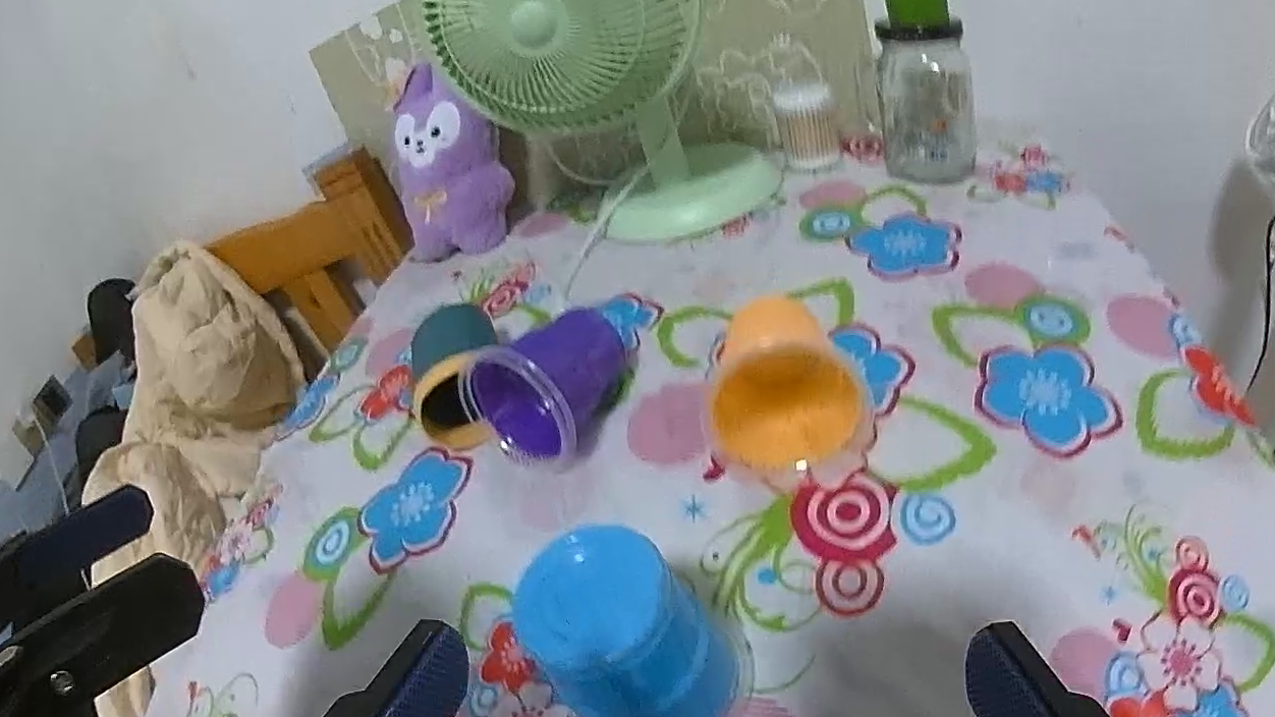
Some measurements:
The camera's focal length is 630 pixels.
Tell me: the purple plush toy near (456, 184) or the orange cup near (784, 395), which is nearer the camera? orange cup
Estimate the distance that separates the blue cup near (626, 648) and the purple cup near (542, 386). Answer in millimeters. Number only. 167
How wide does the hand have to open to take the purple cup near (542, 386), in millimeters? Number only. 93
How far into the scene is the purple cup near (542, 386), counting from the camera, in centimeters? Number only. 30.4
